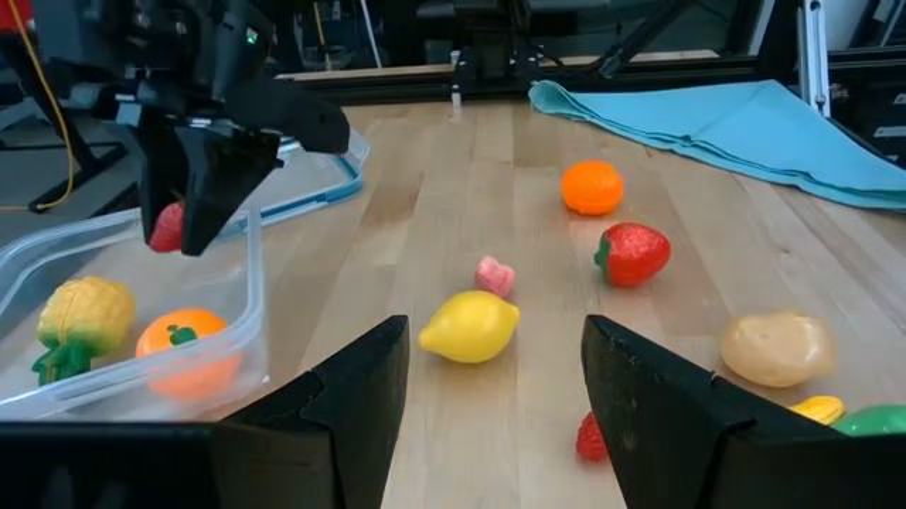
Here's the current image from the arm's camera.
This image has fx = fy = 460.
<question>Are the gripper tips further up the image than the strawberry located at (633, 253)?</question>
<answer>no</answer>
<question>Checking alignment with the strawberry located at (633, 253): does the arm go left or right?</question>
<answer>right</answer>
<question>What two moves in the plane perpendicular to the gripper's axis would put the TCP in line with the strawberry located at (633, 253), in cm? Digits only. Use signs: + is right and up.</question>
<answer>10.7, -4.5</answer>
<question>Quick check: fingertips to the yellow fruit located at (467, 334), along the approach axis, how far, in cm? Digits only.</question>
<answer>13.8</answer>
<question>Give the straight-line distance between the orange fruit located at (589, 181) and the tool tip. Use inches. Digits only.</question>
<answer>12.2</answer>
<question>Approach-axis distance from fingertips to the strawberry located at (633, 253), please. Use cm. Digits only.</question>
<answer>19.2</answer>
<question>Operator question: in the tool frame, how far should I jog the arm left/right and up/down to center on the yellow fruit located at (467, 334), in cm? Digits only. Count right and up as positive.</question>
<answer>-0.5, -7.6</answer>
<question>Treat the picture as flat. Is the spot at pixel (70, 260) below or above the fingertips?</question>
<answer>above</answer>
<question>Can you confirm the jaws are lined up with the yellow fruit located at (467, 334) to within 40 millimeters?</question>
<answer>no</answer>
